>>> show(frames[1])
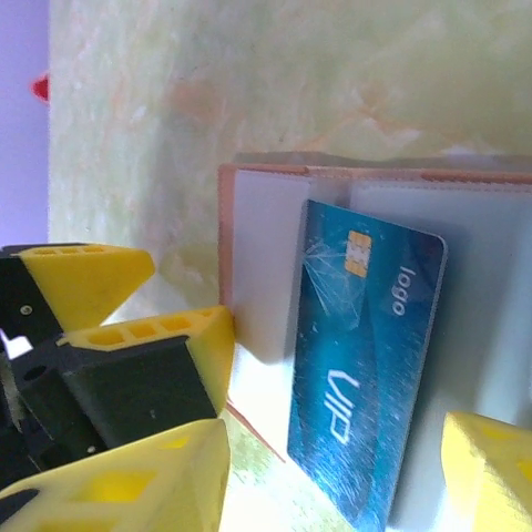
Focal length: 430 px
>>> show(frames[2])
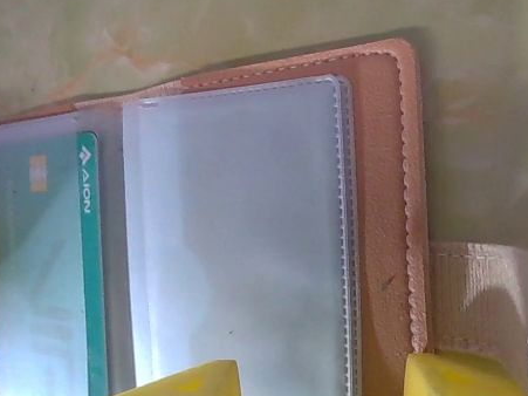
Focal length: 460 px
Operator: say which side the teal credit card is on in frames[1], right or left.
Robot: right
